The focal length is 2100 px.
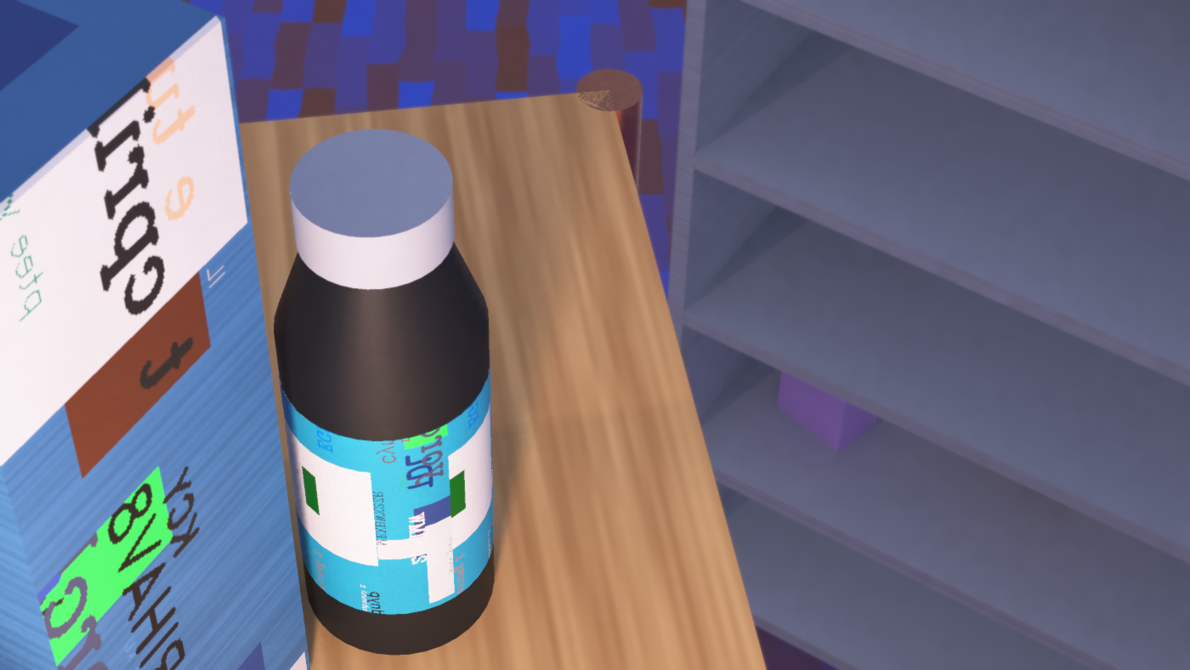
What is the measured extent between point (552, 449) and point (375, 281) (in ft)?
0.41

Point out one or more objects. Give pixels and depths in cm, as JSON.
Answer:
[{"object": "bottle", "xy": [386, 396], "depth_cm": 39.8}]

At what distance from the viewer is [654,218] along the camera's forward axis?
2.33 metres

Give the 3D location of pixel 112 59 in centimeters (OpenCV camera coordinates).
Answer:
(-7.3, -4.2, 31.8)

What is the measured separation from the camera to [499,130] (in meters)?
0.58

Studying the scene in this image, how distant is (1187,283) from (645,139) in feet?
3.29

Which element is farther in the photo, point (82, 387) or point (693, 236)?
point (693, 236)

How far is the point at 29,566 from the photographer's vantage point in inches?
13.23

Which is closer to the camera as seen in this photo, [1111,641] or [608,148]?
[608,148]

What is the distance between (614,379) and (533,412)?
2.3 cm

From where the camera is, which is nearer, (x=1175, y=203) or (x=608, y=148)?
(x=608, y=148)

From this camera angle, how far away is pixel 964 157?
5.279ft

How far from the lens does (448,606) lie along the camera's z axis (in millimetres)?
451

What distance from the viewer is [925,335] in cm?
171.6

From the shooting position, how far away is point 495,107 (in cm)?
58.7

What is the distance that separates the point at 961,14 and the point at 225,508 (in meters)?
1.14

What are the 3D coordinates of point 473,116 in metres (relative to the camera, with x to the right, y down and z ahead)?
(-0.034, -0.061, 0.584)

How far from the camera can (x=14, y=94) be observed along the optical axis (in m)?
0.31
